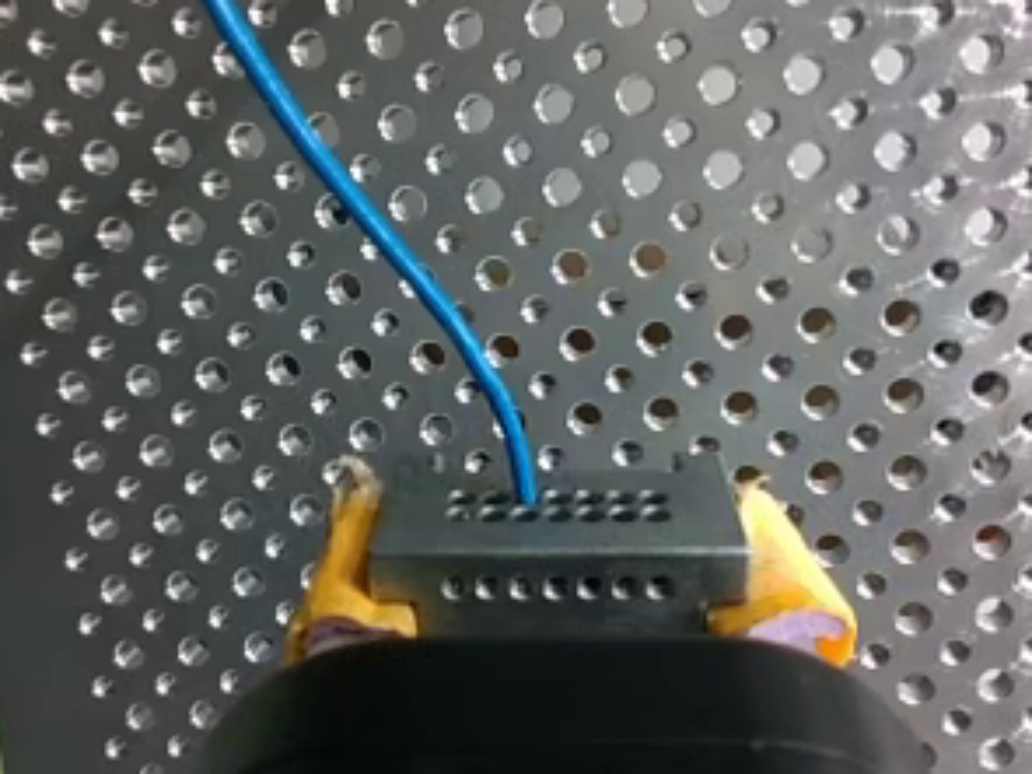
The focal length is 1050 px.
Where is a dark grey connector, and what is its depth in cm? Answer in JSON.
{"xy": [564, 555], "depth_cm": 12.3}
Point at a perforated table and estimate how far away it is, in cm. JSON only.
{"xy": [928, 285], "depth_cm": 25.9}
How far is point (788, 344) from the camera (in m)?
0.266
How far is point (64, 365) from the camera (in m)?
0.293
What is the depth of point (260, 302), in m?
0.282
